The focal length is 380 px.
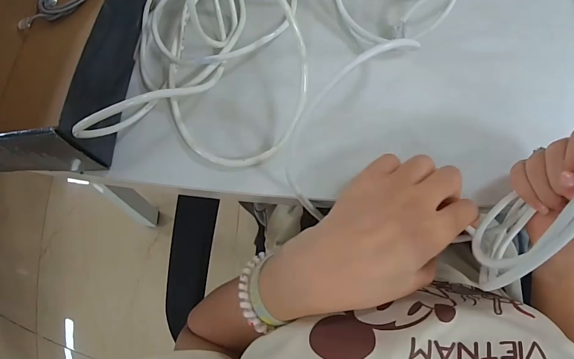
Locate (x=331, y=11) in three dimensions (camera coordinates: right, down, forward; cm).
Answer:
(3.6, -15.8, 32.9)

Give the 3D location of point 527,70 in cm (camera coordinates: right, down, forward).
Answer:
(21.4, -9.8, 27.7)

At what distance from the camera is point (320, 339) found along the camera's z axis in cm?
22.0

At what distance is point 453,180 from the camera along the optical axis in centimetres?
23.0

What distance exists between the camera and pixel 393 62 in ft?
0.975

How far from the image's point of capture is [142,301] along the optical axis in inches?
40.73

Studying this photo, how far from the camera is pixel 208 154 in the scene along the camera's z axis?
0.299 meters

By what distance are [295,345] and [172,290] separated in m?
0.267

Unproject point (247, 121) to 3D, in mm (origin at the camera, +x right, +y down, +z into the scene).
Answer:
(-33, -46, 304)

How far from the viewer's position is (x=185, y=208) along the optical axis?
449 mm

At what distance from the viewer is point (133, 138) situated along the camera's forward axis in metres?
0.322

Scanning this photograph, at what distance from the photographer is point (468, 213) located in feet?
0.742

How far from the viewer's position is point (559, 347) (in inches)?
7.22

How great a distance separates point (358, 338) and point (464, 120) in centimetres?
18.9
